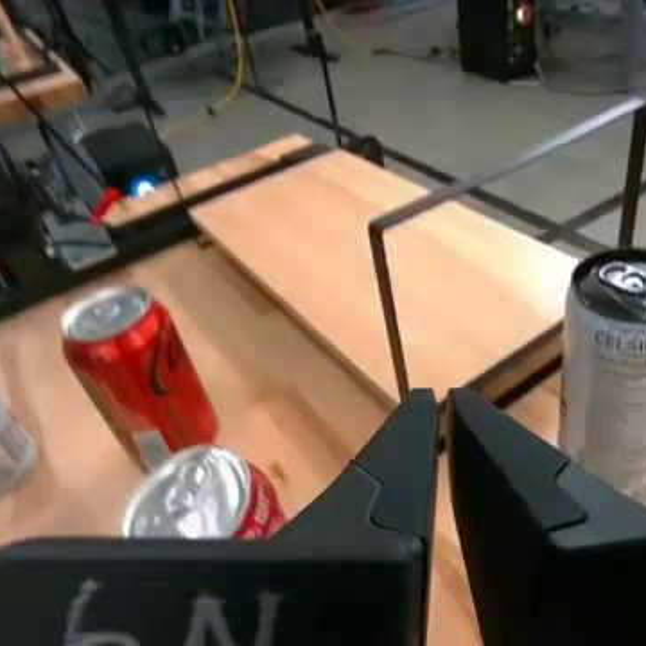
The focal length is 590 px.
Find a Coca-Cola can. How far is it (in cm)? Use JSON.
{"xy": [205, 496], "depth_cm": 23.3}
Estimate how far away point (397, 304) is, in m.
0.45
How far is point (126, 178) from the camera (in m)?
1.95
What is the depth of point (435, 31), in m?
4.31
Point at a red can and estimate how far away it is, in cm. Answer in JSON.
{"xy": [124, 350], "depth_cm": 34.0}
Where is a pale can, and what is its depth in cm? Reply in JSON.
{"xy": [632, 332], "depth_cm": 23.4}
